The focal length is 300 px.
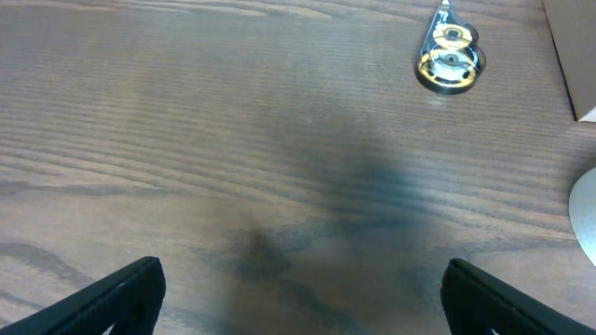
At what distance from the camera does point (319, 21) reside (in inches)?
10.61

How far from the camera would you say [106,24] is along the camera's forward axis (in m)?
0.290

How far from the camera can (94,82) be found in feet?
0.838

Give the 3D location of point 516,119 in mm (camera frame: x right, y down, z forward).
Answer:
(150, -34, 209)

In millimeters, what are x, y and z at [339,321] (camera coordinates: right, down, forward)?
(21, 82, 161)

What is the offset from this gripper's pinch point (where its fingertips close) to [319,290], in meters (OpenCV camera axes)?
(0.012, 0.035, 0.073)

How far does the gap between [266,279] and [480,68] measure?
21.2 cm

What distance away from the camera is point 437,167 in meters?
0.197

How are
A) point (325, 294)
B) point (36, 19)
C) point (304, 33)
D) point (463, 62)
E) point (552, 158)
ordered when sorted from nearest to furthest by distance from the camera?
point (325, 294)
point (552, 158)
point (463, 62)
point (304, 33)
point (36, 19)

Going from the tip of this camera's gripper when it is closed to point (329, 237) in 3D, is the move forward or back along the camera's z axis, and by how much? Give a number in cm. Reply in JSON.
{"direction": "forward", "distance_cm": 8.6}

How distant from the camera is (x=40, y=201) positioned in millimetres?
207

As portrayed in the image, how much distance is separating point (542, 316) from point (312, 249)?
0.415ft

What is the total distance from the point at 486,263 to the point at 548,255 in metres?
0.035

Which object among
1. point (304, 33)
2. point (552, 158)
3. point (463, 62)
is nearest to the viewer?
point (552, 158)

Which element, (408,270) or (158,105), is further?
(158,105)

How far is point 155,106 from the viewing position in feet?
0.781

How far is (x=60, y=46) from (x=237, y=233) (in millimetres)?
258

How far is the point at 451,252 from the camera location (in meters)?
0.172

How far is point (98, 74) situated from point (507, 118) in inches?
12.86

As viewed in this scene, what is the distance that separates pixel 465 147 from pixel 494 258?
7.3 cm

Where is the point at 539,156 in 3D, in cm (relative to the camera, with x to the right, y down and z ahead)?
(15.5, -0.7, 19.5)

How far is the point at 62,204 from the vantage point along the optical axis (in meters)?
0.205

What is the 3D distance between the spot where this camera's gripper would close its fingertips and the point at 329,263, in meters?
0.084

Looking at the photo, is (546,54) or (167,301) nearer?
(167,301)

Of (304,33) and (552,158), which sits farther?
(304,33)

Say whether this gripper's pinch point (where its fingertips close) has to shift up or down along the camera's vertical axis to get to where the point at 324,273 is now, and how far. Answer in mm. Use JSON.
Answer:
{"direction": "down", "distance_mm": 26}

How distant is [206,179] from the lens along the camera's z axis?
0.205 meters
